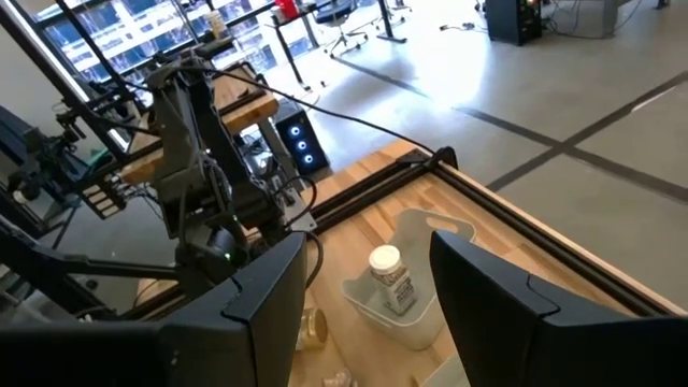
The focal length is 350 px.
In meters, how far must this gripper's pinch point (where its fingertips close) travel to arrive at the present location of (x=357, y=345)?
0.466

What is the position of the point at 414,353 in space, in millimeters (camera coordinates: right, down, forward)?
(101, 226, 486)

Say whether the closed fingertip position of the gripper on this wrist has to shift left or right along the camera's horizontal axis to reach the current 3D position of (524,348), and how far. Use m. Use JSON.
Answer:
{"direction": "right", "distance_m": 0.022}

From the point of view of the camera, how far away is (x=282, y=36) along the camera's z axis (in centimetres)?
402.0

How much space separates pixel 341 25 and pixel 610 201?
3927mm

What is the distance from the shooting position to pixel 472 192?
2.234ft

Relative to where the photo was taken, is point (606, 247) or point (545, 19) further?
point (545, 19)

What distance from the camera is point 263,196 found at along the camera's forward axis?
65.3cm

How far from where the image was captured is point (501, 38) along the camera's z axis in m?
3.239

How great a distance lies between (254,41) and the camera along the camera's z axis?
4.084 meters

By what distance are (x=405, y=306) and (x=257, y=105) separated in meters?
1.305

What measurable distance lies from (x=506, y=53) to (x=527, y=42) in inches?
8.64

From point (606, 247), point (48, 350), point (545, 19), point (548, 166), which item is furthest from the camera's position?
point (545, 19)

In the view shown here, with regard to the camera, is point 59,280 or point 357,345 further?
point 59,280

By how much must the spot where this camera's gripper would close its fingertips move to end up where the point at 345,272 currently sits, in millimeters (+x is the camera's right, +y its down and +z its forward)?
(-4, 132, 536)

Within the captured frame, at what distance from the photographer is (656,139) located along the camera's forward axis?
172.5cm

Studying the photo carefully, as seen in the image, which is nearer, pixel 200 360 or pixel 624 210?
pixel 200 360

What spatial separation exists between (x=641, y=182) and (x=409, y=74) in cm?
228.9

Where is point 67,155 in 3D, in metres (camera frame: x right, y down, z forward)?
(-1.301, -0.167, 1.640)

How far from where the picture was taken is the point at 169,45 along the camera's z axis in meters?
3.757

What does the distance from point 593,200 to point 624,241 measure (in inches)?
10.13

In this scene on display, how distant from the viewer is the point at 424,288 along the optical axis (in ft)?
1.830

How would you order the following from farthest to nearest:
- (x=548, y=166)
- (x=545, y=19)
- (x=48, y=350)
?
(x=545, y=19), (x=548, y=166), (x=48, y=350)

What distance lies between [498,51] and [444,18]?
1.436m

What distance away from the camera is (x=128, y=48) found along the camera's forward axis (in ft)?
11.887

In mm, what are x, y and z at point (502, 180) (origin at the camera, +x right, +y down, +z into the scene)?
(863, -57, 1879)

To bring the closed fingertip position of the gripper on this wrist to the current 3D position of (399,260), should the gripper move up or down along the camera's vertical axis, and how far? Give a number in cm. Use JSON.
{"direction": "down", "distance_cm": 7.7}
